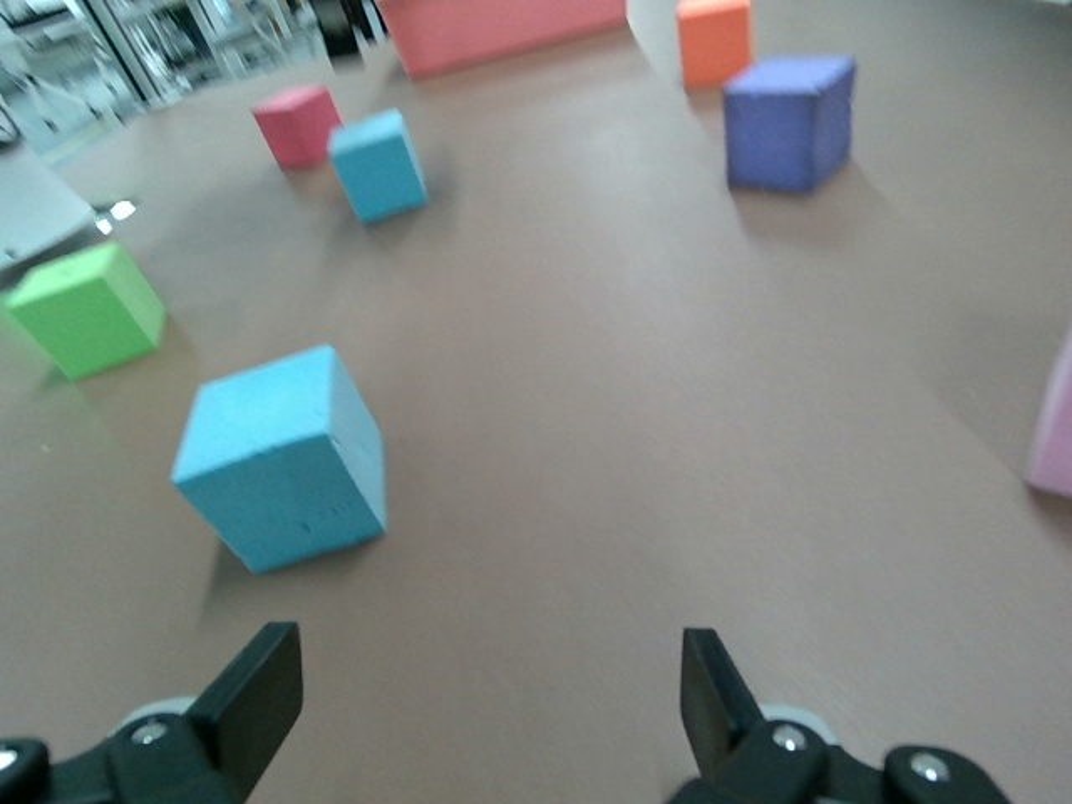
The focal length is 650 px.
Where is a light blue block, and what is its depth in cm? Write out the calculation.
Pixel: (374, 158)
Opposite edges: (361, 122), (394, 213)
Apparent size = sqrt((394 - 361)^2 + (213 - 122)^2) = 97 px
Physical size ≈ 7.5 cm
Depth = focal length * physical size / apparent size = 650 * 7.5 / 97 = 50.3 cm
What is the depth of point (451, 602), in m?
0.238
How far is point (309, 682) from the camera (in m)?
0.226
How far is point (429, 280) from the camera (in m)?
0.430
